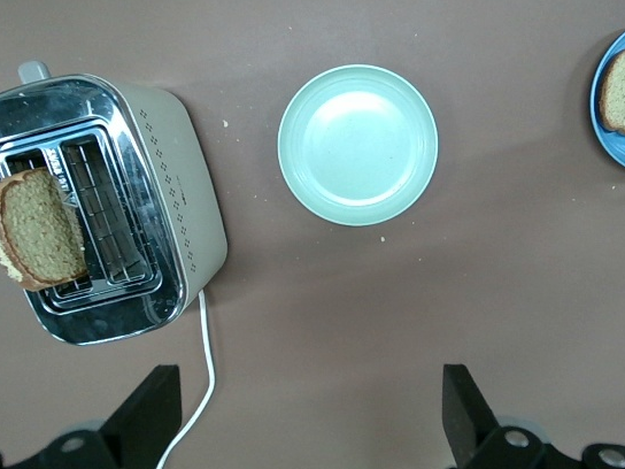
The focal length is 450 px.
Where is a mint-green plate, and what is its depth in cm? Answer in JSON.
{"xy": [357, 145], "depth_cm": 56.6}
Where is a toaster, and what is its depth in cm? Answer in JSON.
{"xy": [183, 190], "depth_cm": 46.5}
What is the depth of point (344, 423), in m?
0.64
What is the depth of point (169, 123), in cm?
47.7
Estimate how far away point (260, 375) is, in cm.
62.9
